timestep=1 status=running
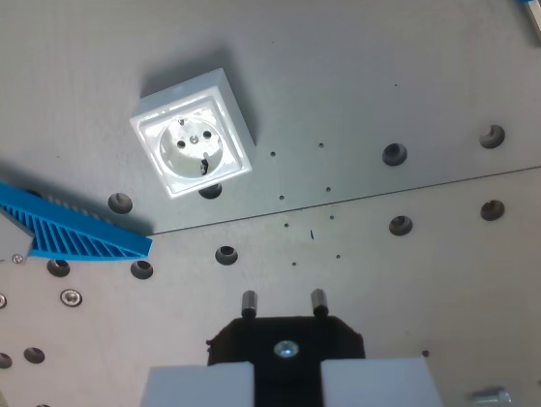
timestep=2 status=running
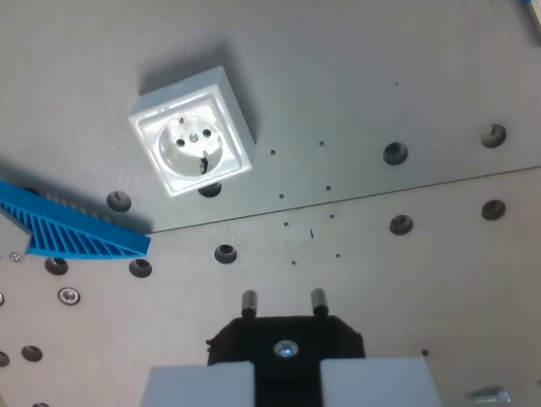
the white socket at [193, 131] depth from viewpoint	39cm
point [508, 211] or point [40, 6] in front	Point [40, 6]
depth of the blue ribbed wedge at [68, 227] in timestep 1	42cm
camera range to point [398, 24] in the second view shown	39cm
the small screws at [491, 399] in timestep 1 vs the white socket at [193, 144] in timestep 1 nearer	The white socket
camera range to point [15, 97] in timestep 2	41cm
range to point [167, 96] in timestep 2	38cm
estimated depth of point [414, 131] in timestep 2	43cm
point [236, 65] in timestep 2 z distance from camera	40cm
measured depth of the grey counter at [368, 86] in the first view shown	41cm
